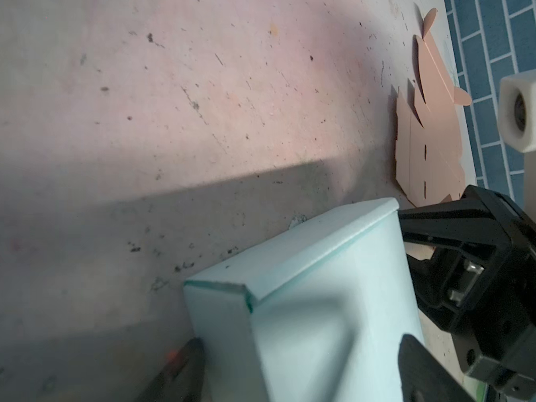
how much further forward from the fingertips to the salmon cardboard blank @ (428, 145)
around 10.2 in
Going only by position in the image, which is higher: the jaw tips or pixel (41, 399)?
the jaw tips
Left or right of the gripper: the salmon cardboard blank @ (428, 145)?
right
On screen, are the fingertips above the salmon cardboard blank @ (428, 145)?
no
